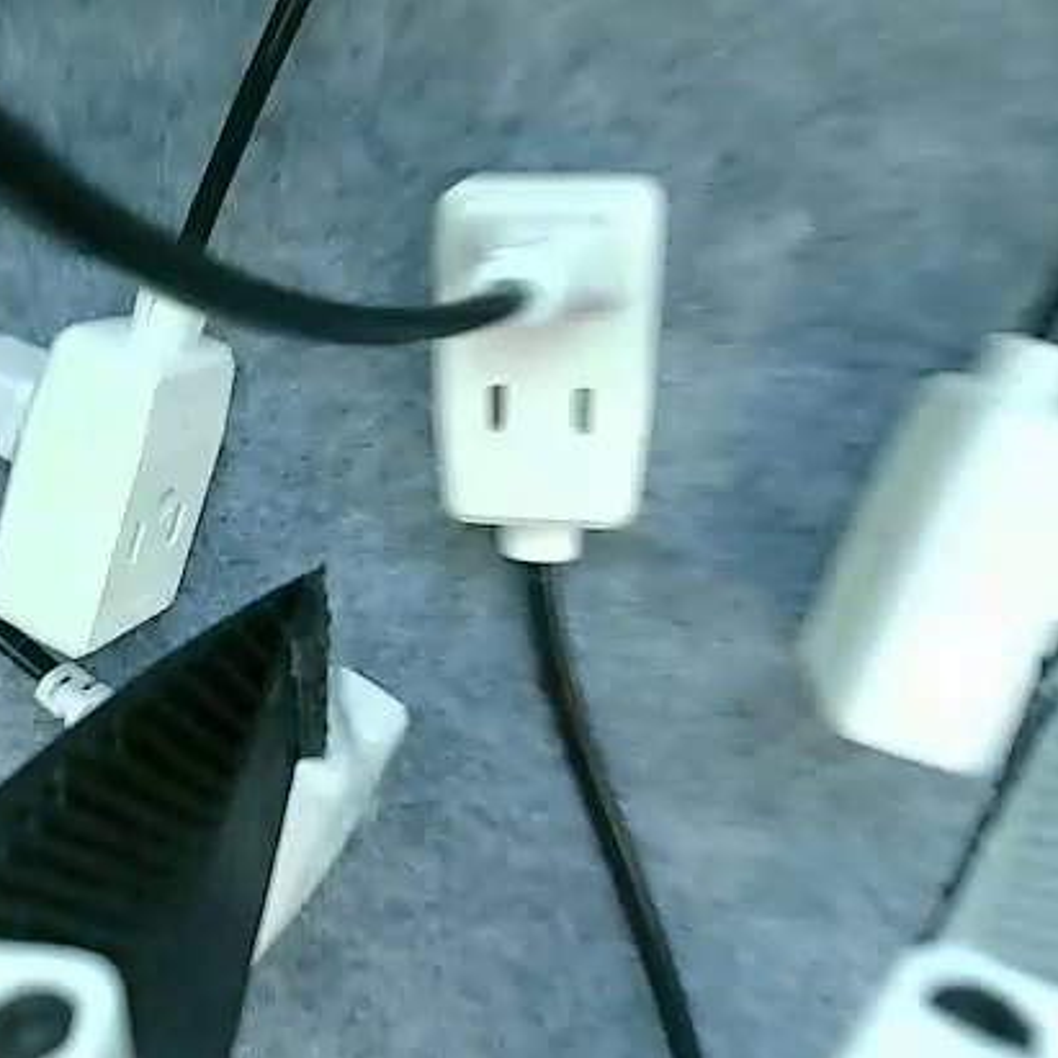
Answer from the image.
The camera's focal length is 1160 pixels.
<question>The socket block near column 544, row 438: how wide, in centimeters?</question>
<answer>3.0 cm</answer>
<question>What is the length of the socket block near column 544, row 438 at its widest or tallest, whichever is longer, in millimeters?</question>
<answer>57 mm</answer>
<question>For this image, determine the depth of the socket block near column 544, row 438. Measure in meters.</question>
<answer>0.160 m</answer>
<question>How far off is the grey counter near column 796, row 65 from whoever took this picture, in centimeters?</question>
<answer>15.9 cm</answer>
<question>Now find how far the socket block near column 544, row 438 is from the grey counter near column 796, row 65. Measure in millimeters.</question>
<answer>61 mm</answer>
